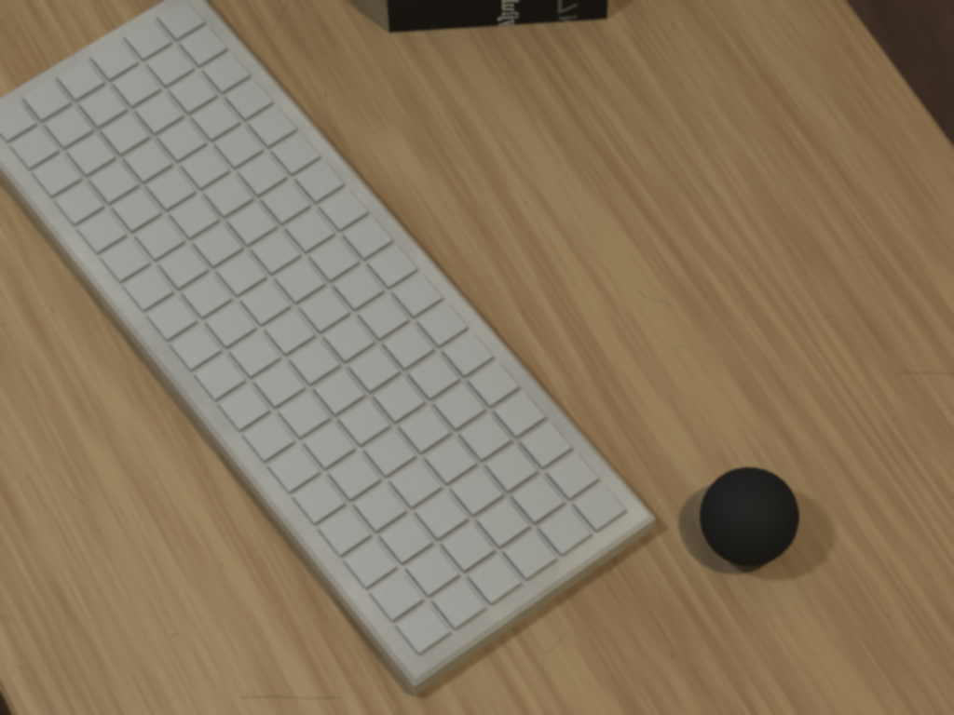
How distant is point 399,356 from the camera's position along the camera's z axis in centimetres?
129.1

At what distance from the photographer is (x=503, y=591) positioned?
1236 millimetres

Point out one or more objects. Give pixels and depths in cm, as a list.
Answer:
- ball (749,516): 122.6 cm

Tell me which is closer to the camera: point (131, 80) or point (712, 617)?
point (712, 617)

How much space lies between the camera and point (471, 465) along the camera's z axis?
126.5 cm

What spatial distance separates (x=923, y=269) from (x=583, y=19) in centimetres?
20.8

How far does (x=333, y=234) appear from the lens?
1323 millimetres

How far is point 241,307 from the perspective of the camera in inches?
51.46

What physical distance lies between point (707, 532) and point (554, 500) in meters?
0.07

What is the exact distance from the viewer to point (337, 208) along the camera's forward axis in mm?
1329

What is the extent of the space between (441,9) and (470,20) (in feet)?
0.06

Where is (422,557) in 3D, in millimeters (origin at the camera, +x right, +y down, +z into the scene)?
(-23, 86, 1244)

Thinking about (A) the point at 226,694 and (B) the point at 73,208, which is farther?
(B) the point at 73,208

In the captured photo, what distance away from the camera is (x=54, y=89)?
1.36 m

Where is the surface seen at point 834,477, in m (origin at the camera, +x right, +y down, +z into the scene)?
(0.158, 0.053, 1.280)

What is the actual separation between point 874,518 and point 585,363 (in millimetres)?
147

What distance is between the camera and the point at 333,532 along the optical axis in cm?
125.0
